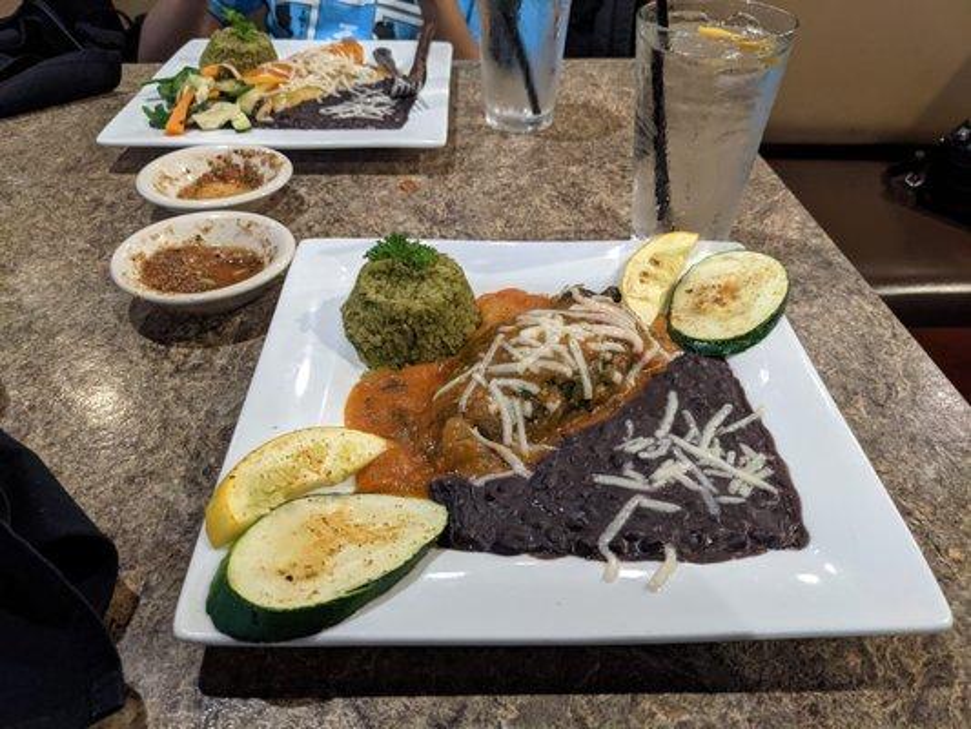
Is the grilled zucchini slice @ (319, 564)'s width under 3 inches?
=> yes
Estimate the distance that separates the large white plate @ (574, 591) and the small white salsa bowl @ (212, 236). Report lengths in inches. Leave out the unit.
=> 11.7
The small white salsa bowl @ (212, 236) and the large white plate @ (574, 591): which one is nearer to the camera?
=> large white plate
What's the end-to-end length of the grilled zucchini slice @ (319, 564) in inches? Leave out the unit.
=> 3.7
